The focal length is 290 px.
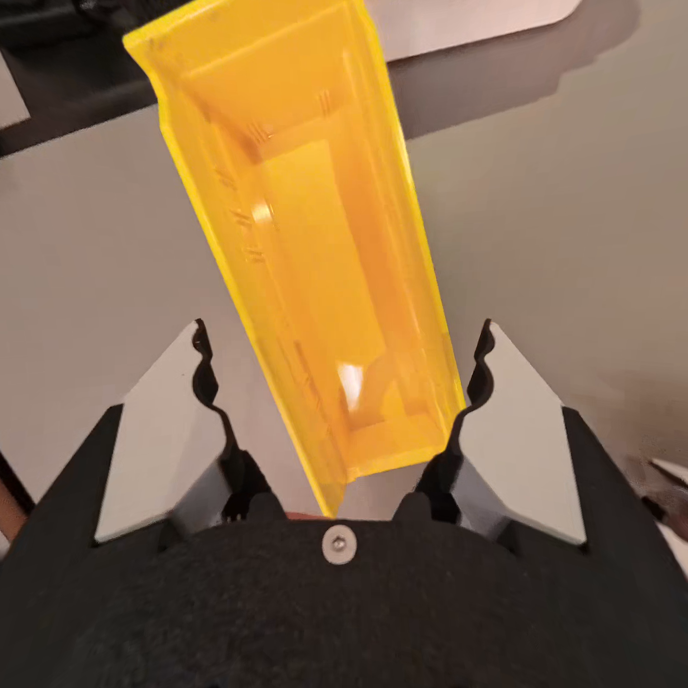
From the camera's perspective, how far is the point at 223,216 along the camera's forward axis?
16.6cm

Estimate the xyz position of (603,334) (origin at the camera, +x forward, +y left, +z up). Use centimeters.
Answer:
(32.9, -29.6, 1.0)

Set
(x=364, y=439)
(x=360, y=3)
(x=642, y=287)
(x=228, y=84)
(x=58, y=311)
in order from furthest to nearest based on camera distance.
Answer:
(x=58, y=311)
(x=642, y=287)
(x=364, y=439)
(x=228, y=84)
(x=360, y=3)

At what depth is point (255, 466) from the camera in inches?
15.63

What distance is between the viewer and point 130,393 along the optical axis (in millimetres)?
86

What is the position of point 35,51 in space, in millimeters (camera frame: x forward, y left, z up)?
(280, 299, 283)

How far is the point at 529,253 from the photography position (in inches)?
12.18

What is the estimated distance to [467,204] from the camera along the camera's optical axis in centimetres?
29.9

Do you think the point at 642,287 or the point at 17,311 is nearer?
the point at 642,287

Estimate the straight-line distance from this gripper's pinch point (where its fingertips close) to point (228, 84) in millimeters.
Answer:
152

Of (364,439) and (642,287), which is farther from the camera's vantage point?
(642,287)

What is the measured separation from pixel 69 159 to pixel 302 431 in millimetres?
380

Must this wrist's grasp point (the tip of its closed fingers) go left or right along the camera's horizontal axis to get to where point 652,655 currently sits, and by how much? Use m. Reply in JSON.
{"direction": "right", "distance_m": 0.045}

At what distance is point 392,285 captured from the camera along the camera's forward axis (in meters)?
0.252

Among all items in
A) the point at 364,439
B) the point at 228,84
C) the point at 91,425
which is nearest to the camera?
the point at 228,84

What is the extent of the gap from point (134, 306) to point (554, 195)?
0.480m

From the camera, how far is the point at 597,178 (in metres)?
0.287

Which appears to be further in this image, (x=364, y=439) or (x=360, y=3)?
(x=364, y=439)

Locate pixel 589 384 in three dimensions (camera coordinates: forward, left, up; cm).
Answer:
(34.7, -29.4, -4.9)

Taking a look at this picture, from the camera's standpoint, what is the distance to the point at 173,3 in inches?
10.20

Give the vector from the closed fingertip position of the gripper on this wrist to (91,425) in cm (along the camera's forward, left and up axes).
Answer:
(24.4, 34.7, -12.7)

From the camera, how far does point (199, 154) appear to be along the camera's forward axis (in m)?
0.158

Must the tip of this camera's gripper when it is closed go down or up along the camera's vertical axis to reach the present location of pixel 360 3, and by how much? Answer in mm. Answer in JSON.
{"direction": "up", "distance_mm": 141}

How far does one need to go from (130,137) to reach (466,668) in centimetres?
43.2

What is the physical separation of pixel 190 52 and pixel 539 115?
0.995ft

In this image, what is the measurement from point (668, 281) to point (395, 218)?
33.6 cm

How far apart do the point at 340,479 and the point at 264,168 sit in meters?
0.259
